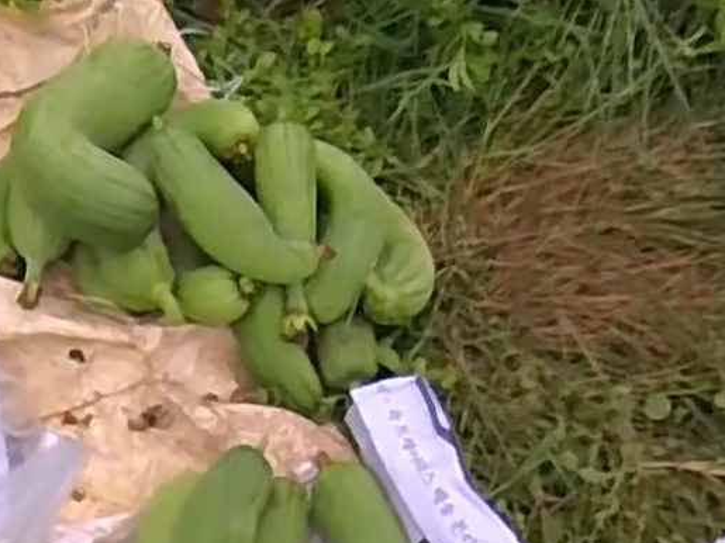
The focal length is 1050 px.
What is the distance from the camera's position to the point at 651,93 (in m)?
1.001

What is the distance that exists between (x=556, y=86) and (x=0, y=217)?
1.731 feet

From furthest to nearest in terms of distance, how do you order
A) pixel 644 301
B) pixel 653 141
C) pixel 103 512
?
pixel 653 141 > pixel 644 301 > pixel 103 512

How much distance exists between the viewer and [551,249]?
971 millimetres

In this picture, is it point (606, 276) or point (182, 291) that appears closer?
point (182, 291)

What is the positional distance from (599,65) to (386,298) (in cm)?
37.3

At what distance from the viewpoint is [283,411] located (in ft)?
2.617

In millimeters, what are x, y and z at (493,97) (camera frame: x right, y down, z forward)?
(126, -167, 1010)

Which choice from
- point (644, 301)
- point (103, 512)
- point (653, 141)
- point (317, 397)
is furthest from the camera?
point (653, 141)

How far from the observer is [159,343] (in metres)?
0.785

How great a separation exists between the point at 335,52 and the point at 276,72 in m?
0.066

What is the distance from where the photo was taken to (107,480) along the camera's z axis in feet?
2.391

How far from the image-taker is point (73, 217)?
0.726 meters

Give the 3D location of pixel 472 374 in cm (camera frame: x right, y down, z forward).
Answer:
(8.8, 8.3, 84.2)

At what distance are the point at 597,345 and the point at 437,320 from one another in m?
0.137

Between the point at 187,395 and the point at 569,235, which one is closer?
the point at 187,395

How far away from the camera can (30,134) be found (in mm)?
739

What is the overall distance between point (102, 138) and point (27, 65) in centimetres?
26.1

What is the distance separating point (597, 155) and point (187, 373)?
45.3 cm

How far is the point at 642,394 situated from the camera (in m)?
0.825

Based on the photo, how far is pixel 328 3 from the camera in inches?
38.19

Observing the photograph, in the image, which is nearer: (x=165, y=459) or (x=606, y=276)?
(x=165, y=459)

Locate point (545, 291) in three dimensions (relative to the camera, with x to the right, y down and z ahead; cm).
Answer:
(15.9, 1.8, 91.4)
